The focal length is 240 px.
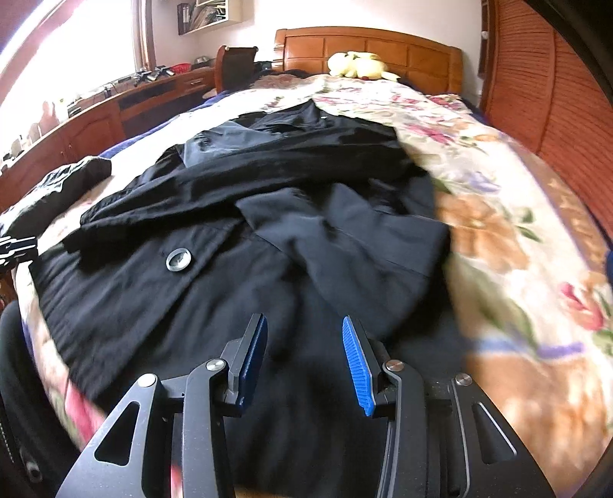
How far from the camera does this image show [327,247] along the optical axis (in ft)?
0.494

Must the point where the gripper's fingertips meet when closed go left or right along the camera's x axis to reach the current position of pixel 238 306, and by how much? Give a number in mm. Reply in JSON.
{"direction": "left", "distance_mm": 41}

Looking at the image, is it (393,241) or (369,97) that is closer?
(393,241)

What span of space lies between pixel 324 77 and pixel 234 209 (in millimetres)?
1337

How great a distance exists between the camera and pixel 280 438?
0.087 metres

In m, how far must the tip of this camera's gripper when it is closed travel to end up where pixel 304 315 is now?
0.008

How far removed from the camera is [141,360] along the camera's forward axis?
105 mm

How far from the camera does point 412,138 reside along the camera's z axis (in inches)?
15.42

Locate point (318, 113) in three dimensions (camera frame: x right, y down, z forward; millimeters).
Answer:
(29, -329, 461)

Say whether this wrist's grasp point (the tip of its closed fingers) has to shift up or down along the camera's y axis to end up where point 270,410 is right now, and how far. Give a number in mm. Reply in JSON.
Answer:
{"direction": "down", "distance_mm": 36}

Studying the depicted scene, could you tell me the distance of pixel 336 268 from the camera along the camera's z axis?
141 mm

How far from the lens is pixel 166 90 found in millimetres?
1094

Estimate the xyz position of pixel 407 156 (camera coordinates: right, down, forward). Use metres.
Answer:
(0.138, -0.141, 0.280)

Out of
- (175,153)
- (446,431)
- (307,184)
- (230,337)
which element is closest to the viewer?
(446,431)

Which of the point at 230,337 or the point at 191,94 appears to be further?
the point at 191,94

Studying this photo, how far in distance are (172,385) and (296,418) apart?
61mm

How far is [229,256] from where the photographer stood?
164 mm

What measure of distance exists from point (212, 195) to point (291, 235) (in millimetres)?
91

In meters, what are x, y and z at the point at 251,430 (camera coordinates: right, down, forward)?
(-0.026, 0.080, 0.089)

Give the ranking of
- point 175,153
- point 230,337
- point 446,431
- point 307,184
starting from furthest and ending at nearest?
point 175,153 → point 307,184 → point 230,337 → point 446,431

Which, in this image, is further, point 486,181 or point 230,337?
point 486,181

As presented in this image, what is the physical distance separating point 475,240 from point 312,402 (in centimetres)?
23.4

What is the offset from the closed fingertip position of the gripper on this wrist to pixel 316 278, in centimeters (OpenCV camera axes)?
(0.5, -2.6, 1.4)

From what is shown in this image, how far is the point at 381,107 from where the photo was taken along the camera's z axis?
60.5 cm

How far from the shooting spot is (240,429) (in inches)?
3.50

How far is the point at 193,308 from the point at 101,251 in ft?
0.433

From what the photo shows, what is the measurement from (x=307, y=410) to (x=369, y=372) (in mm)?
52
